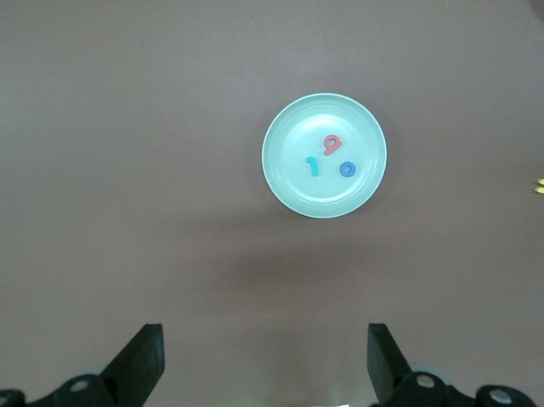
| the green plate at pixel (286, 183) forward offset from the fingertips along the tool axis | 41.0 cm. |
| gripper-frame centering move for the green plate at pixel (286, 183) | 0.6 cm right / 5.4 cm up. |
